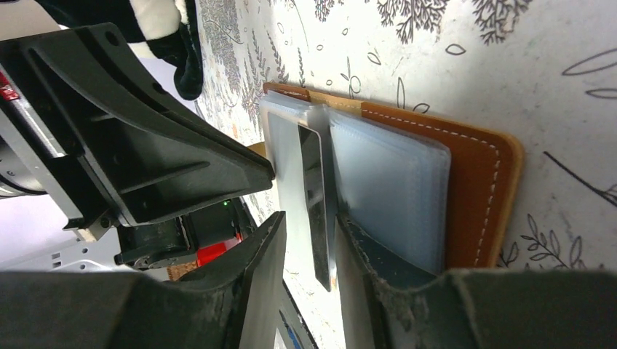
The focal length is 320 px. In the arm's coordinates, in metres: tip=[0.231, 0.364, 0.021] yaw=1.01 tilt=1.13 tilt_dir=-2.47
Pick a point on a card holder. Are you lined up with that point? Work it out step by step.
Card holder: at (487, 152)
Where the gripper would land if lowered vertically: (313, 215)
Gap right in the picture ≈ 0.065 m
Gap up in the picture ≈ 0.061 m
Picture right, in the arm's axes = (cos(yaw), sin(yaw)) = (cos(1.01), sin(1.01)) = (0.532, 0.847)
Picture up, in the arm's axes = (-sin(yaw), cos(yaw)) = (-0.847, 0.532)
Move = gap right × picture right + gap up × picture up = 0.065 × (0.532, 0.847) + 0.061 × (-0.847, 0.532) = (-0.017, 0.088) m
Goal = tip + move = (0.231, 0.364) + (-0.017, 0.088) = (0.214, 0.452) m
Distance to move = √((-0.017)² + 0.088²) = 0.090 m
Lined up (within 0.02 m)? 0.090 ≥ 0.02, so no
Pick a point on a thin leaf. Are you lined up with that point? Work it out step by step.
Thin leaf: at (543, 254)
Where the gripper would land if lowered vertically: (313, 215)
Gap right in the picture ≈ 0.084 m
Gap up in the picture ≈ 0.043 m (measured parallel to the ground, though from here the point appears below the landing spot)
Picture right, in the arm's axes = (cos(yaw), sin(yaw)) = (cos(1.01), sin(1.01)) = (0.532, 0.847)
Picture up, in the arm's axes = (-sin(yaw), cos(yaw)) = (-0.847, 0.532)
Move = gap right × picture right + gap up × picture up = 0.084 × (0.532, 0.847) + 0.043 × (-0.847, 0.532) = (0.008, 0.094) m
Goal = tip + move = (0.231, 0.364) + (0.008, 0.094) = (0.239, 0.458) m
Distance to move = √(0.008² + 0.094²) = 0.094 m
Lined up (within 0.02 m)? 0.094 ≥ 0.02, so no
